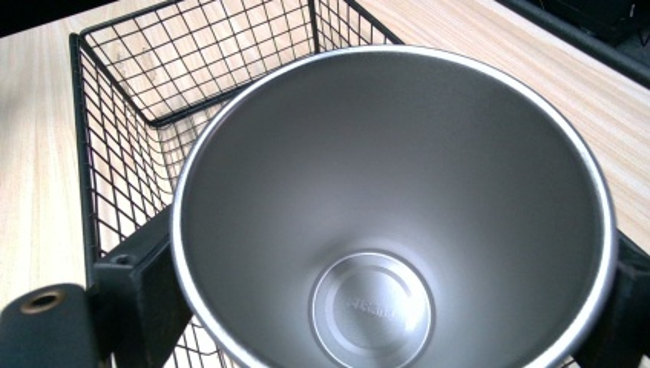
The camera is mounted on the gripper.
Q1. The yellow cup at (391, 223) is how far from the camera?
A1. 11.2 centimeters

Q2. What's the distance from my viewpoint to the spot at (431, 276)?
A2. 10.8 centimeters

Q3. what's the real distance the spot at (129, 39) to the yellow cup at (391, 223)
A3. 34.4 centimeters

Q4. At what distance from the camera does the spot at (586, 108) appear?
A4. 22.0 centimeters

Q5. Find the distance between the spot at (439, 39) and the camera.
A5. 27.6 centimeters

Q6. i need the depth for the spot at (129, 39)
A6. 32.8 centimeters

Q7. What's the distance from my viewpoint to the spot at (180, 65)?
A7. 29.5 centimeters

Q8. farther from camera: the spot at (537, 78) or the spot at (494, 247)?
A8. the spot at (537, 78)

